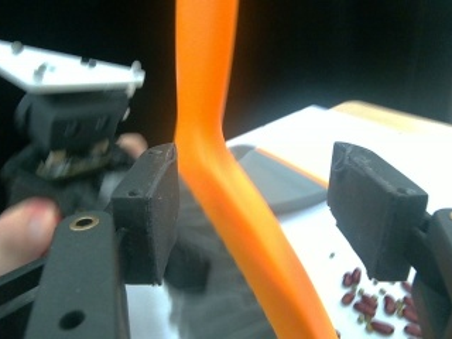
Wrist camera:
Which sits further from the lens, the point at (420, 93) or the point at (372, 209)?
the point at (420, 93)
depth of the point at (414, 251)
74 millimetres
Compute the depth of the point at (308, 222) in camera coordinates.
344 millimetres
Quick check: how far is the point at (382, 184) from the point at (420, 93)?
1526 millimetres
